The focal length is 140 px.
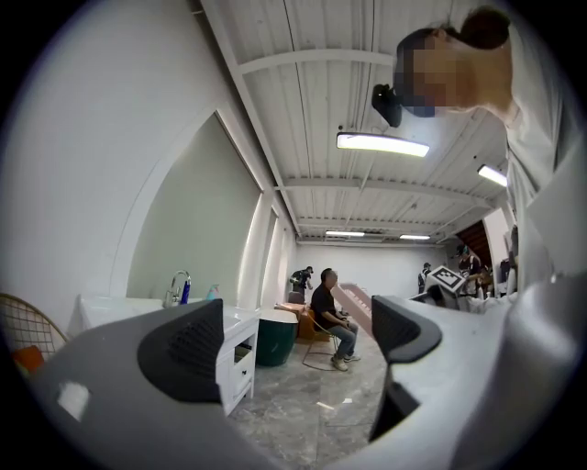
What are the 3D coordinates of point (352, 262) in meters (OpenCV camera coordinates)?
(1.873, 0.962, 4.215)

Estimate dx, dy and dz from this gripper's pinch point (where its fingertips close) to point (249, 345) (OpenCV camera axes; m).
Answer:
(-0.352, 0.819, 0.764)

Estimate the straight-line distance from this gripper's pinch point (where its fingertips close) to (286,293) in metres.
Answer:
4.00

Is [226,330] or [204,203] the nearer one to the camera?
[226,330]

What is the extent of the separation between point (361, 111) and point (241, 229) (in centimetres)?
215.5

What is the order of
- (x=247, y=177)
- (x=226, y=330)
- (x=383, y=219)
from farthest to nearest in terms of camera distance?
(x=383, y=219) → (x=247, y=177) → (x=226, y=330)

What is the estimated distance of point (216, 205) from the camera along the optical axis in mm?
1345

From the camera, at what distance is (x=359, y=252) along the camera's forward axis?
4303mm

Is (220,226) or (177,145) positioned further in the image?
(220,226)

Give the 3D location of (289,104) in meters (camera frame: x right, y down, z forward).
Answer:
(-0.058, -1.489, 1.257)

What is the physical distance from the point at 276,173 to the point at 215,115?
4.068 feet

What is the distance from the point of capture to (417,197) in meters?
2.42

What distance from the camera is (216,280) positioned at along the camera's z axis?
1.38 m

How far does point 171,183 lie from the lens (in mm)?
795

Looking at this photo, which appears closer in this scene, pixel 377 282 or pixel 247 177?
pixel 247 177

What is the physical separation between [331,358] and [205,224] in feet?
7.27

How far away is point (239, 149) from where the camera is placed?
5.083 ft

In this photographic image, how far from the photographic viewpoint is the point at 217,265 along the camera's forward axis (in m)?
1.40

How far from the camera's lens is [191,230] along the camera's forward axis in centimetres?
103.2

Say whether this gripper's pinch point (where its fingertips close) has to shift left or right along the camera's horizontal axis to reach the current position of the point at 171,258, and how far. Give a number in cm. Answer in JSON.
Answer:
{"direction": "left", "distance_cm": 93.4}

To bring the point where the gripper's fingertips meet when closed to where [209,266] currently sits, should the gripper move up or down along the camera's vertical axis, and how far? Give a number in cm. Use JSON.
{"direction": "down", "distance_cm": 29.0}

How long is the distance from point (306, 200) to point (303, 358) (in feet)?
9.91

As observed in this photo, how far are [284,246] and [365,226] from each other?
233.2cm

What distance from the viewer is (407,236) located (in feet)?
11.59

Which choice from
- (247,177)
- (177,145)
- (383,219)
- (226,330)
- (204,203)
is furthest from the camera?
(383,219)

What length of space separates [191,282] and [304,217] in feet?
10.93

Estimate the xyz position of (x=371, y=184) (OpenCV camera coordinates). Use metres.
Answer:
(1.384, -0.878, 2.215)
